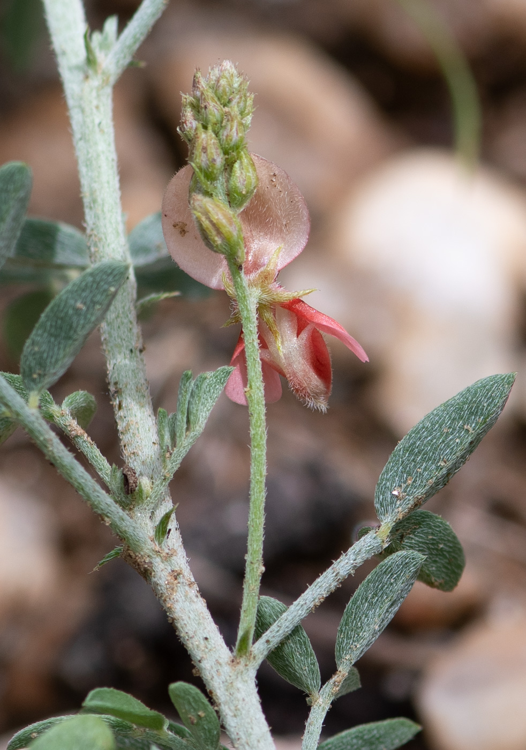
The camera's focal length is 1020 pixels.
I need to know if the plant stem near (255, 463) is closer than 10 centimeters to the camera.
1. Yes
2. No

1. Yes

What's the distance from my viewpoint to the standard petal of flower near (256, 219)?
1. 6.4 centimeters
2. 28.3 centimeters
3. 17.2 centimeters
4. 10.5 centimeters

1. 6.4 centimeters

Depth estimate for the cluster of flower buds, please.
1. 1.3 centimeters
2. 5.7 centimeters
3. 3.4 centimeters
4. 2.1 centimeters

2. 5.7 centimeters

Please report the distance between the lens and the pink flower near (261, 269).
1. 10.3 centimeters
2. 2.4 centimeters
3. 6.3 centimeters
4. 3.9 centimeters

3. 6.3 centimeters

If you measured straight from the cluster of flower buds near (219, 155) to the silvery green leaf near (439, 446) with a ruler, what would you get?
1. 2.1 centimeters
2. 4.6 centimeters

1. 2.1 centimeters

